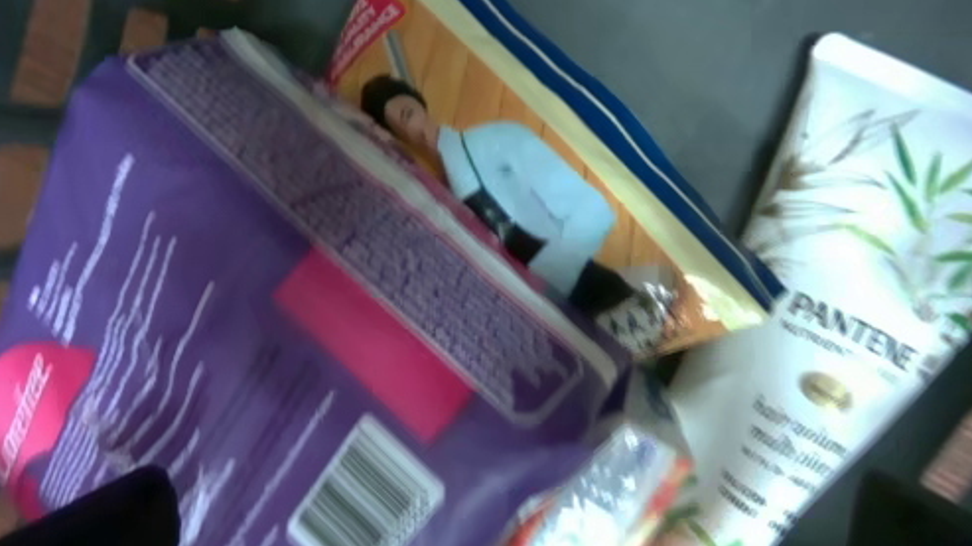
Input: how far away is the white Pantene tube from the camera in this shot
[1] 0.16 meters
[2] 0.05 meters
[3] 0.09 meters
[4] 0.29 meters
Output: 1
Input: Before grasping, in my camera's picture, do I need to go up or down to point straight at the white Pantene tube?
[1] up
[2] down
Output: 1
Input: In this wrist-cam shot, is the white Pantene tube on the left or the right side of the fingers?
[1] left
[2] right
Output: 2
